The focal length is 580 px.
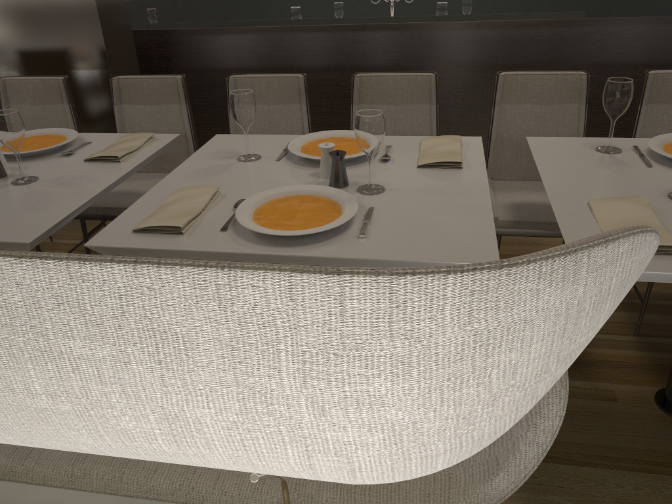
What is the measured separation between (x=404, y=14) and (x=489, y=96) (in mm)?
2288

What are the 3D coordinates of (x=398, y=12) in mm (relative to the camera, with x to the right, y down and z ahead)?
(578, -1983, 5366)

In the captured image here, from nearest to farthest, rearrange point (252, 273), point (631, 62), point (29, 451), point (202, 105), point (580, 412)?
point (252, 273) < point (29, 451) < point (580, 412) < point (631, 62) < point (202, 105)

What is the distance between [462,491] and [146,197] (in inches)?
46.1

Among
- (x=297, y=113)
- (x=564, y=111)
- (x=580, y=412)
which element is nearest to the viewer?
(x=580, y=412)

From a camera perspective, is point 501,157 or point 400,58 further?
point 400,58

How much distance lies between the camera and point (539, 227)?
210 centimetres

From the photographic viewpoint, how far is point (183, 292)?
658mm

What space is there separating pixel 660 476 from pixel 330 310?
152 centimetres

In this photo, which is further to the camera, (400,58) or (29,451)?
(400,58)

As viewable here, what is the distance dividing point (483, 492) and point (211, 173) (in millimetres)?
1243

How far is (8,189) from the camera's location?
1.83 m

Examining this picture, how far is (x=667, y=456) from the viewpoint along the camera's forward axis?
5.65 feet

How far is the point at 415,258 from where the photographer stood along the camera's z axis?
4.31 ft

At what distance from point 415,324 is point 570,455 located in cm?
140

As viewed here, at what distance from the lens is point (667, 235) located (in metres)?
1.31

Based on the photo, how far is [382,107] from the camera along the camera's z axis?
98.0 inches

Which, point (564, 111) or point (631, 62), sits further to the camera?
point (631, 62)

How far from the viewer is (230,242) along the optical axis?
143cm

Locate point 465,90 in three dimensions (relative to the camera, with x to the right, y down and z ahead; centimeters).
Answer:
(77, -81, 344)

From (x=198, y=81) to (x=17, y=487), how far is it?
263 centimetres

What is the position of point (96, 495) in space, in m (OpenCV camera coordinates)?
(-0.68, 0.76, 1.66)

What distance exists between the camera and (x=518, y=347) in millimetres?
667
